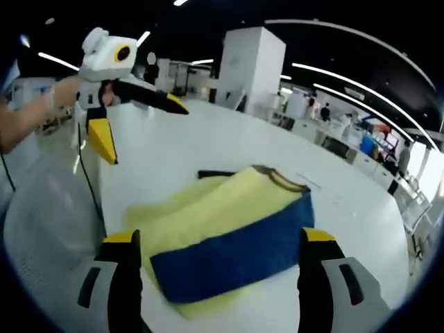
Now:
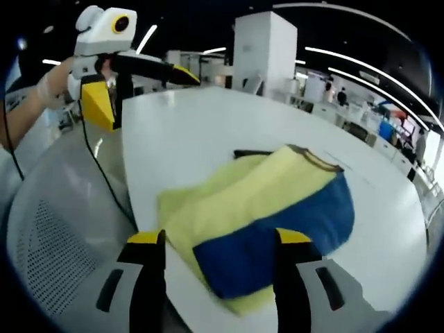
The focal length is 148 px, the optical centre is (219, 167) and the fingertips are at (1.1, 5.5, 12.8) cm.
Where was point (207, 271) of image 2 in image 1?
[162, 279]
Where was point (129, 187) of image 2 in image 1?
[102, 199]
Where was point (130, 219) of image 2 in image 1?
[102, 228]
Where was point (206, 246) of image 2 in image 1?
[163, 257]
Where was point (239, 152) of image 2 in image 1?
[203, 172]
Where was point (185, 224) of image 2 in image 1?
[145, 237]
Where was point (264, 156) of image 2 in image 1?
[226, 177]
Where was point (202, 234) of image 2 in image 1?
[159, 247]
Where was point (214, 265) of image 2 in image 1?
[167, 274]
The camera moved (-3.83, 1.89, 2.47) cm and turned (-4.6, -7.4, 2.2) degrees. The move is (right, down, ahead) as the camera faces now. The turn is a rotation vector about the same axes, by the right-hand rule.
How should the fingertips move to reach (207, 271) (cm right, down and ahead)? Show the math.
Match in image 1: (162, 279)
Lens distortion: too large to triangulate
Depth ≈ 14.4 cm
Right of the camera ≈ -1.4 cm
Down from the camera ≈ 12.5 cm
From the fingertips = (right, down, depth) − fingertips = (-1.4, 12.5, 14.4) − (1.1, 5.5, 12.8) = (-2.5, 7.0, 1.6) cm
Between the fingers? no
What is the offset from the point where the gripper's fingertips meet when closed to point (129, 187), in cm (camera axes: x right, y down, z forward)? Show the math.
Match in image 1: (102, 199)
Lens distortion: too large to triangulate
Depth ≈ 25.4 cm
Right of the camera ≈ -18.0 cm
Down from the camera ≈ 4.1 cm
From the fingertips = (right, down, depth) − fingertips = (-18.0, 4.1, 25.4) − (1.1, 5.5, 12.8) = (-19.1, -1.4, 12.6) cm
Between the fingers? no
